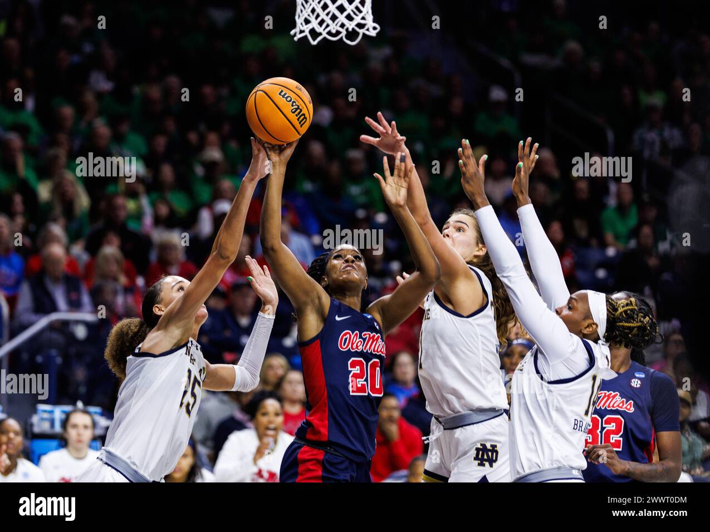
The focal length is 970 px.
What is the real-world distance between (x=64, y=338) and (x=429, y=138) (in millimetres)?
5076

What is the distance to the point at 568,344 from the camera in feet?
14.3

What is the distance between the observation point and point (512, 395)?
4584 millimetres

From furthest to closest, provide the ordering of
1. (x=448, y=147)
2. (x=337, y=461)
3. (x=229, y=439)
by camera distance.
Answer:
(x=448, y=147)
(x=229, y=439)
(x=337, y=461)

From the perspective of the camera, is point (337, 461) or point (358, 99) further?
point (358, 99)

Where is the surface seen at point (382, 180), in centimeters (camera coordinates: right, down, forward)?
(13, -41, 461)

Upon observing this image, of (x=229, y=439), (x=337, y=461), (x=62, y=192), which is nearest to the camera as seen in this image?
(x=337, y=461)

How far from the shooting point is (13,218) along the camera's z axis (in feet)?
29.4

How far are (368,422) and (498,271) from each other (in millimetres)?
981

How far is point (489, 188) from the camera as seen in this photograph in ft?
34.7

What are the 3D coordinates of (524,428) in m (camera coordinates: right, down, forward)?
(0.77, 0.74, 4.43)

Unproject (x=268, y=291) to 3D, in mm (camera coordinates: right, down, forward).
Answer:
(-487, 145, 5452)

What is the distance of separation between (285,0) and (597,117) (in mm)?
3985

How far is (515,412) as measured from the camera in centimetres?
449

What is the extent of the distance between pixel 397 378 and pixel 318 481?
381cm

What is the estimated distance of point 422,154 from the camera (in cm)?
1092

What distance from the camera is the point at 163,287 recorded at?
16.3 feet

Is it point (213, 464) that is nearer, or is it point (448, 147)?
point (213, 464)

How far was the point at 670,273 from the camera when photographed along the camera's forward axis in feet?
29.5

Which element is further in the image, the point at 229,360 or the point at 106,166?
the point at 106,166

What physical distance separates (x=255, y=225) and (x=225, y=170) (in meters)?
1.17

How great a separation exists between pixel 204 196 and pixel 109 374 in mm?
3025
